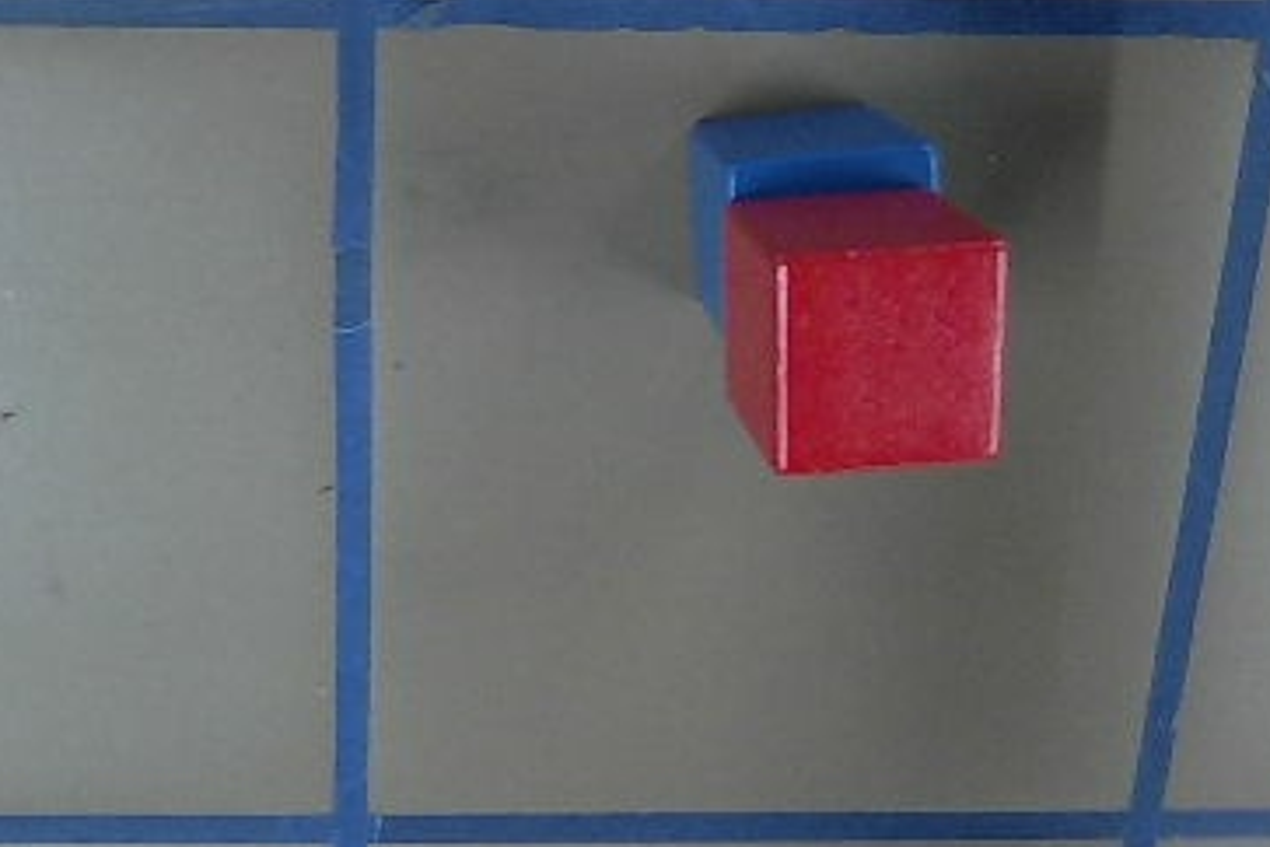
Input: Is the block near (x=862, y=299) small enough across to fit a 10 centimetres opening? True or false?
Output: True.
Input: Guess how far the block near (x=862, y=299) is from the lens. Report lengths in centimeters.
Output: 34.0 centimetres.
